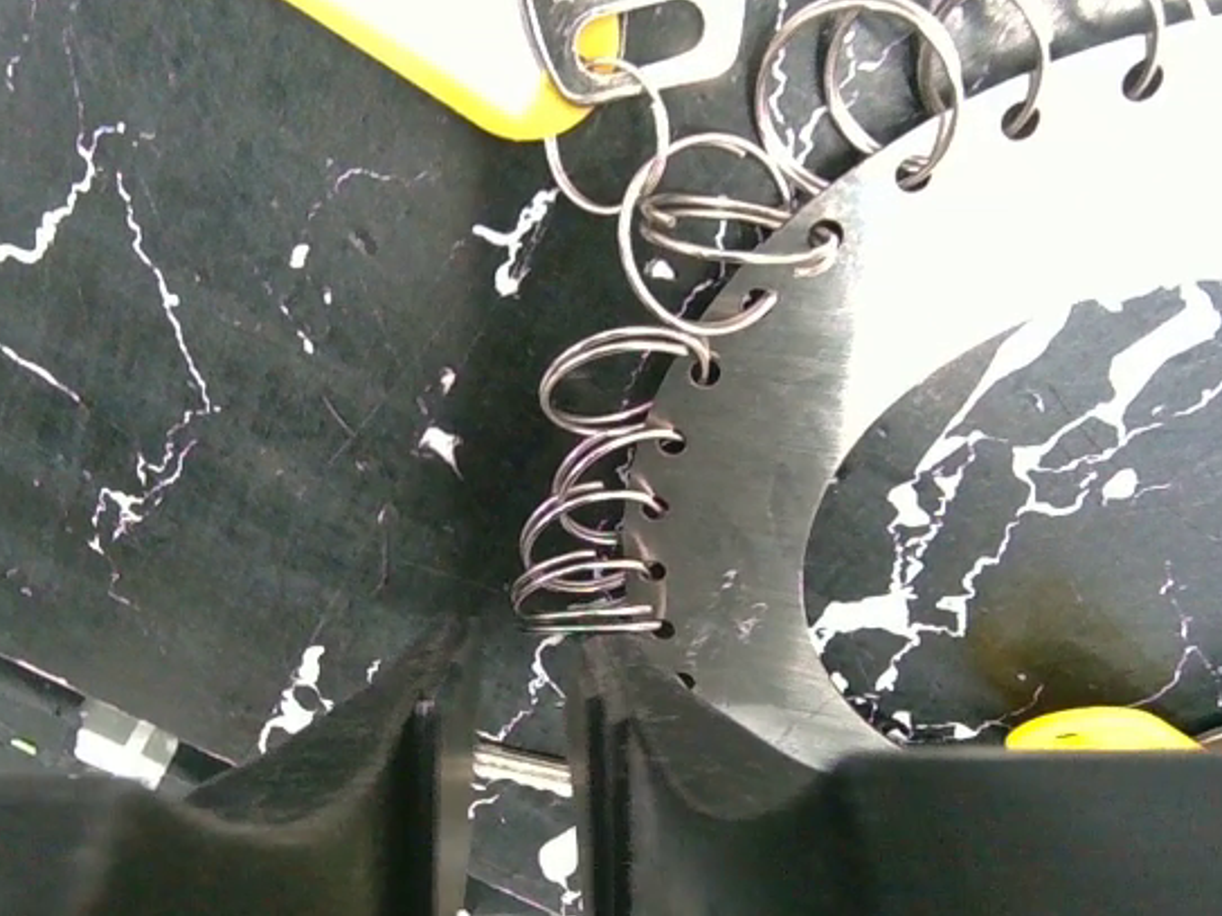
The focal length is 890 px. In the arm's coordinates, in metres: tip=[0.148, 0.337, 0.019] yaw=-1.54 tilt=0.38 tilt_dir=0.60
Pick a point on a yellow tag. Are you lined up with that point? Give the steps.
Yellow tag: pixel (442, 23)
Spot straight below the gripper: (498, 597)
Error right in the picture ≈ -0.005 m
Error up in the picture ≈ 0.087 m
Picture right, in the arm's axes = (cos(yaw), sin(yaw)) = (cos(-1.54), sin(-1.54)) = (0.031, -1.000)
Picture up, in the arm's axes = (-sin(yaw), cos(yaw)) = (1.000, 0.031)
Move = error right · picture right + error up · picture up = -0.005 · (0.031, -1.000) + 0.087 · (1.000, 0.031) = (0.087, 0.008) m
Target = tip + move = (0.148, 0.337) + (0.087, 0.008) = (0.235, 0.345) m
Length of the move = √(0.087² + 0.008²) = 0.087 m
Lined up (within 0.02 m)? 0.087 ≥ 0.02, so no
